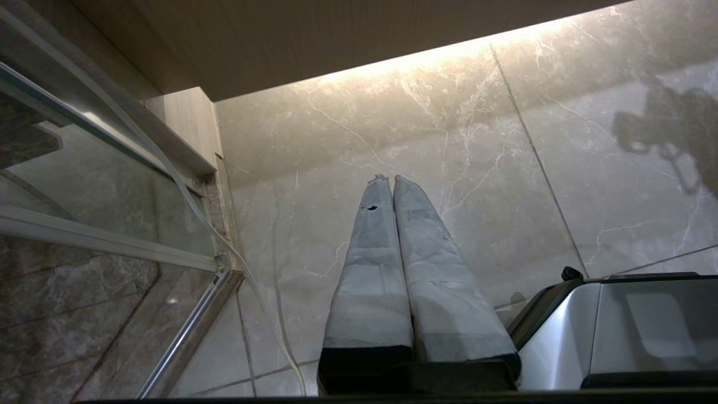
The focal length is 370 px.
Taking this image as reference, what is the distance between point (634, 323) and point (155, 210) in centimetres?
54.7

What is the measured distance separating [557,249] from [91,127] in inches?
27.00

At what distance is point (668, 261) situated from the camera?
2.040 feet

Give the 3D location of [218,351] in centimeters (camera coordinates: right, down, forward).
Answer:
(-23.1, 23.1, 59.4)

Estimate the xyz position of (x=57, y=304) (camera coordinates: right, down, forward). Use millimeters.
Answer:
(-488, 153, 586)

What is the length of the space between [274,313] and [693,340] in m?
0.539

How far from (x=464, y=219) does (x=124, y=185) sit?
514 millimetres

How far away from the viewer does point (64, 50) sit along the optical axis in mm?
314

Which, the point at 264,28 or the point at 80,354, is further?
the point at 80,354

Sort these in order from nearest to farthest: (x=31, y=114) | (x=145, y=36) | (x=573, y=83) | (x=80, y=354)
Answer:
(x=31, y=114), (x=145, y=36), (x=80, y=354), (x=573, y=83)

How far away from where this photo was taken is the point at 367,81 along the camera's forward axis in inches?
28.53

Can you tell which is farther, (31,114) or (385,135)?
(385,135)

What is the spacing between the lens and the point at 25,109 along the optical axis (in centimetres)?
29.5

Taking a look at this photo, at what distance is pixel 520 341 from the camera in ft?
1.249

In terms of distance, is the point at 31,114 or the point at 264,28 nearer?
the point at 31,114

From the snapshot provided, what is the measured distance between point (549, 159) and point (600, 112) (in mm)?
146

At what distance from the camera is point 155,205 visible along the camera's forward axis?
44.7cm

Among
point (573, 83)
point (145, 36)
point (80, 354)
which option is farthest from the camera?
point (573, 83)

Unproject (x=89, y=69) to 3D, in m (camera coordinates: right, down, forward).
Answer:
(-0.254, -0.132, 0.339)

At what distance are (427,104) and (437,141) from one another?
0.080 m

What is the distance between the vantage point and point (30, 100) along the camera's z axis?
0.299m

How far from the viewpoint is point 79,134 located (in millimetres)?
346

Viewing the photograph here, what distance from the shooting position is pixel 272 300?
0.616 meters
